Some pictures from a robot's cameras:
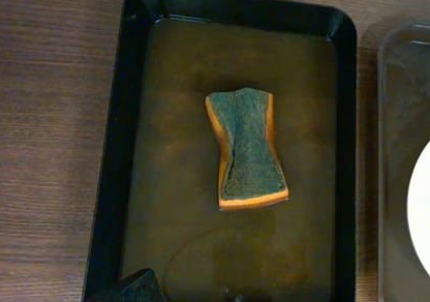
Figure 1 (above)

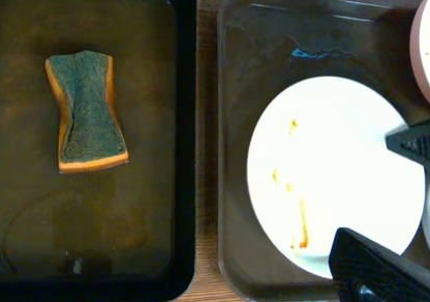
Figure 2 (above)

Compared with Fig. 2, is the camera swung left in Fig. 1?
yes
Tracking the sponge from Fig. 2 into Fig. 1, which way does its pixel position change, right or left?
right
